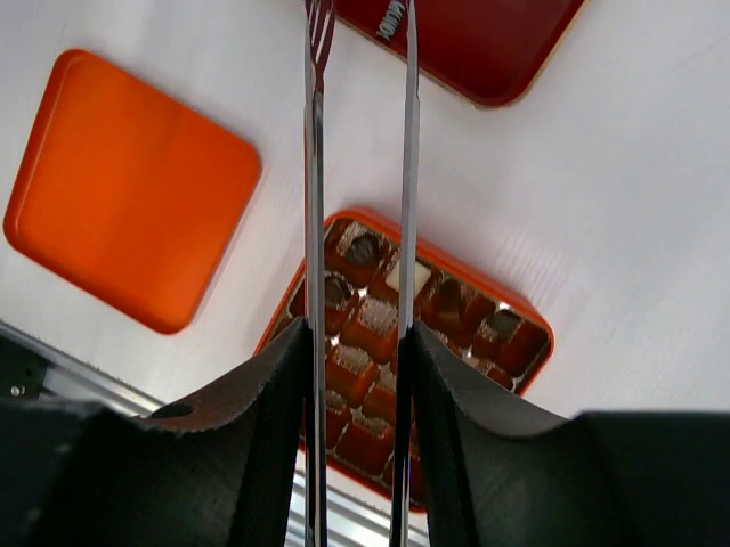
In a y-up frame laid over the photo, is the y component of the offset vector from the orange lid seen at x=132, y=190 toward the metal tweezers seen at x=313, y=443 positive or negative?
negative

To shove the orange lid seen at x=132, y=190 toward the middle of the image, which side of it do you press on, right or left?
left

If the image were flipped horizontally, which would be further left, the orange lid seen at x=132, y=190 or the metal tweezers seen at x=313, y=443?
the metal tweezers

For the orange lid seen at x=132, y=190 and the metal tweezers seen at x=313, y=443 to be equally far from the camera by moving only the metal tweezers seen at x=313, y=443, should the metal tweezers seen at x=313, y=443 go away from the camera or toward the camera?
away from the camera

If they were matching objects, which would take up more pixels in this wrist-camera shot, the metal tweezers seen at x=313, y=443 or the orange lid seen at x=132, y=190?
the metal tweezers

